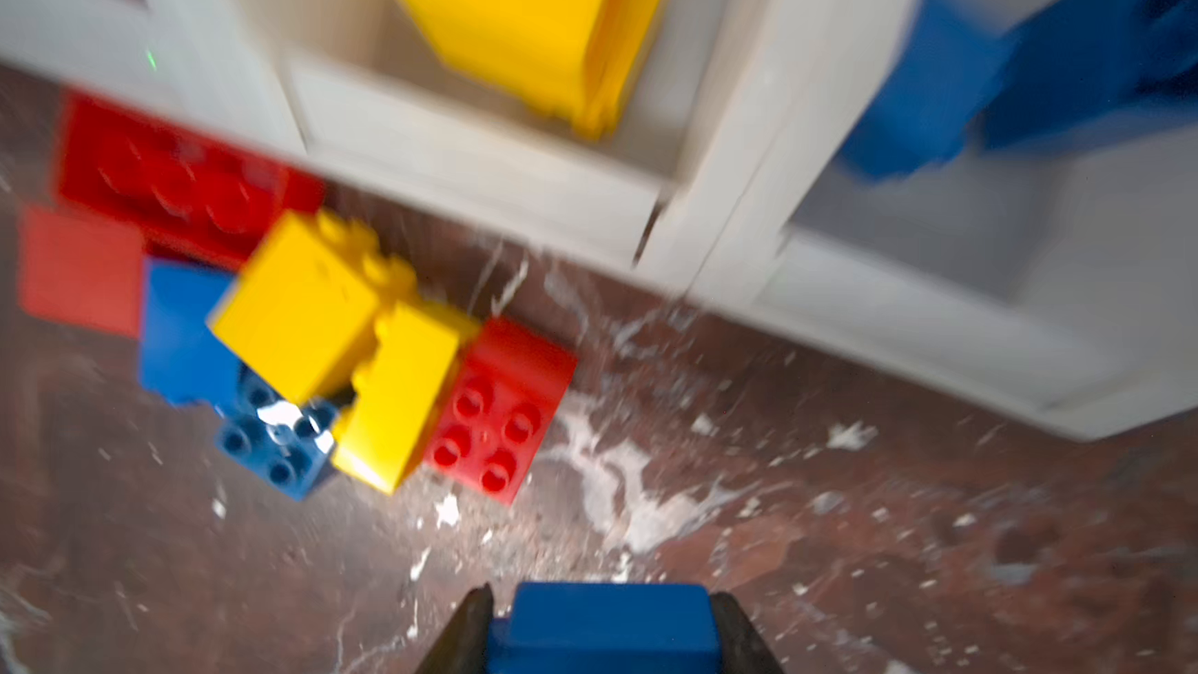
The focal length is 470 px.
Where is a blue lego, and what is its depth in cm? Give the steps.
Position in the image: (190, 369)
Opposite edges: (188, 403), (195, 265)
Span in pixels = sqrt((195 - 188)^2 + (403 - 265)^2) = 138 px
Actual span ≈ 4.1 cm
Distance from the camera = focal length * actual span / span in pixels = 470 * 4.1 / 138 = 14.0 cm
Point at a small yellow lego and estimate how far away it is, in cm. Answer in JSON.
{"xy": [314, 289], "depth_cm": 12.8}
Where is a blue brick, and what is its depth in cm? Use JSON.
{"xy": [277, 438], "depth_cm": 14.5}
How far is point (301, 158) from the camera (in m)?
0.124
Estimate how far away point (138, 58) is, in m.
0.116
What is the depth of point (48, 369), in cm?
16.4
